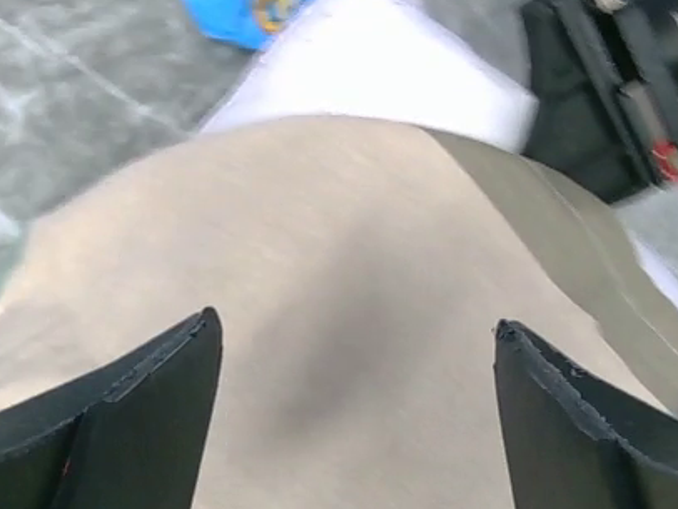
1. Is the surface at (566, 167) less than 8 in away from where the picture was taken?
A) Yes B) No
B) No
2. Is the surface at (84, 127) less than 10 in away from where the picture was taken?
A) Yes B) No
B) No
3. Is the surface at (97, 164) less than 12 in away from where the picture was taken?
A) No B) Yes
A) No
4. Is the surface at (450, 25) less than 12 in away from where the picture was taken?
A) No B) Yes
A) No
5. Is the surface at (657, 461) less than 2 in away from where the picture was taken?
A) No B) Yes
A) No
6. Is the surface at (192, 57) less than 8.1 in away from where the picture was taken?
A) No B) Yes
A) No
